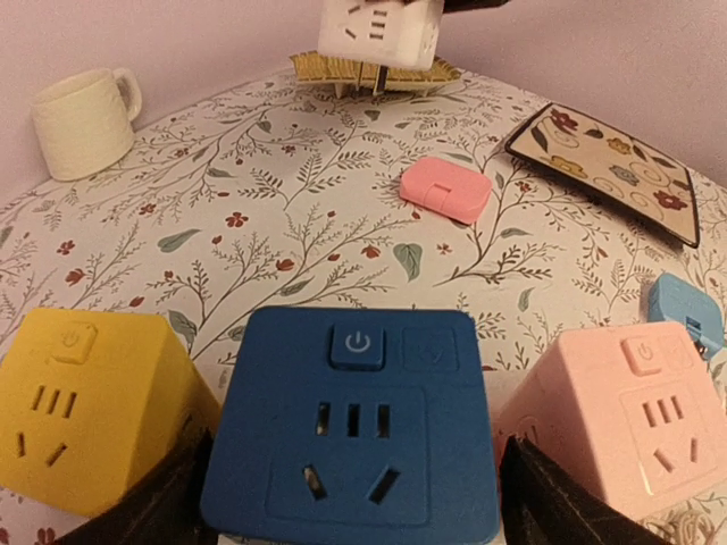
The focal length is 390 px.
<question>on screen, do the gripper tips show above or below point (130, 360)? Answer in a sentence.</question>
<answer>The gripper tips appear below point (130, 360) in the camera image.</answer>
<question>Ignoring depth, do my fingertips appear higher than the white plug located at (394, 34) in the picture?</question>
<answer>No.</answer>
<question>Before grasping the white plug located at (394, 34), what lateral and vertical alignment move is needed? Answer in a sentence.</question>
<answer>That's 1.6 centimetres to the right and 11.9 centimetres up.</answer>
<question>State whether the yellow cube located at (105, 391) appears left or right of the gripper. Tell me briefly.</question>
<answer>Left, as far as I can tell.</answer>
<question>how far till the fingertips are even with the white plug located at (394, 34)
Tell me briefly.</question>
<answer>Something like 14.0 centimetres.</answer>
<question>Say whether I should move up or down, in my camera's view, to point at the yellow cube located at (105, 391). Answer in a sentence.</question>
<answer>Nudge it up.</answer>
